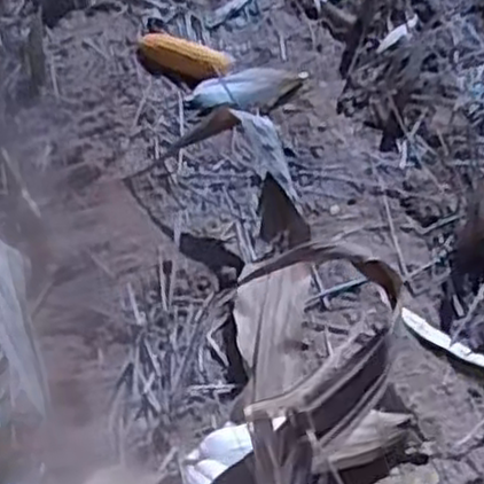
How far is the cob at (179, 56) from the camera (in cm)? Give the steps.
Edges: (137, 42), (229, 69)
Physical size ≈ 15.0 cm
Apparent size = √((229 − 137)² + (69 − 42)²) = 96 px
Focal length ≈ 850 px
Depth = focal length × physical size ÷ apparent size = 850 × 15.0 ÷ 96 = 132.8 cm
